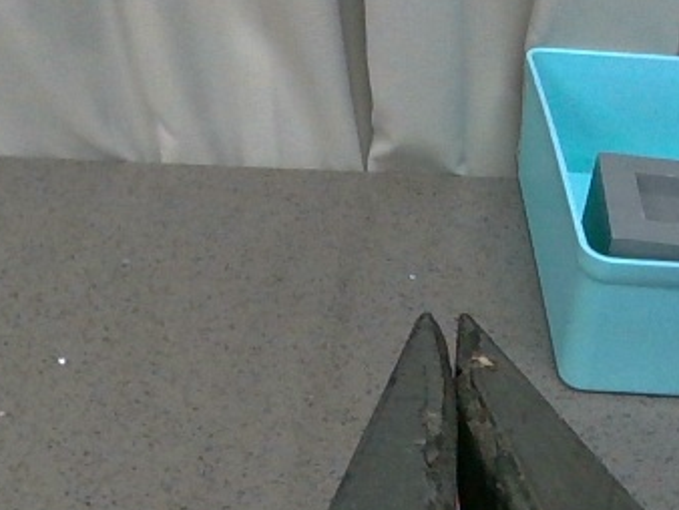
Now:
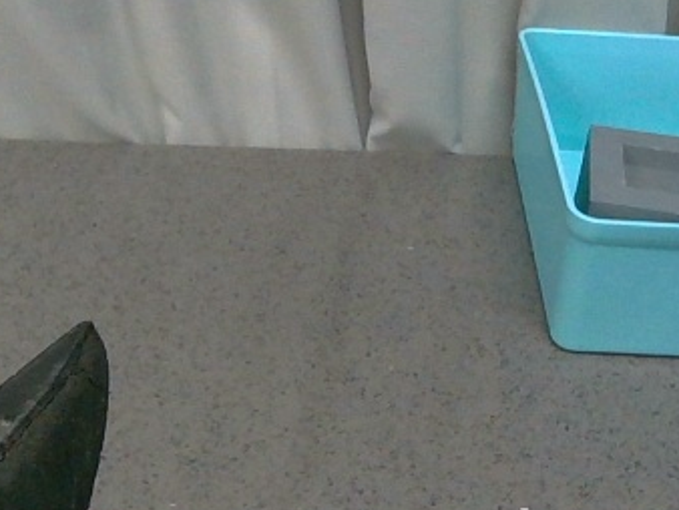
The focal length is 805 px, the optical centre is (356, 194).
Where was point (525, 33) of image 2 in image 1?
[533, 52]
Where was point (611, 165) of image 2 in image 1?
[626, 196]
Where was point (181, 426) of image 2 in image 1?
[172, 470]
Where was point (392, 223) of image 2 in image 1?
[394, 249]
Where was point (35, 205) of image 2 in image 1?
[24, 227]
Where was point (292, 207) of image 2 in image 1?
[290, 231]
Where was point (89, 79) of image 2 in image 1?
[81, 95]
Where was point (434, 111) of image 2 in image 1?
[438, 131]
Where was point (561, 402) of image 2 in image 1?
hidden
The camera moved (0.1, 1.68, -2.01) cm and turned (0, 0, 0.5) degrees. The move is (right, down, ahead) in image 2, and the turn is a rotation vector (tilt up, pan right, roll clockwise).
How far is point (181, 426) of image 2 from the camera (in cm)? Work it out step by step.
In image 1: (172, 470)
Lens distortion: small
With the camera's turn undone = (172, 470) rotated by (0, 0, -0.5) degrees = (174, 472)
Disparity in y = 472 - 426 = 46 px
Pixels from centre = 472 - 194 = 278 px
Depth = (focal length * move down - pixels from centre * move ahead) / disparity = (805 * 1.68 - 278 * (-2.01)) / 46 = (1352.4 - (-558.78)) / 46 = 1911.18 / 46 = 41.5 cm
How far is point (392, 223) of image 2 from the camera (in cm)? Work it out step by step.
In image 1: (394, 249)
Lens distortion: small
With the camera's turn undone = (394, 249) rotated by (0, 0, -0.5) degrees = (394, 249)
Disparity in y = 249 - 223 = 26 px
Pixels from centre = 249 - 194 = 55 px
Depth = (focal length * move down - pixels from centre * move ahead) / disparity = (805 * 1.68 - 55 * (-2.01)) / 26 = (1352.4 - (-110.55)) / 26 = 1462.95 / 26 = 56.3 cm
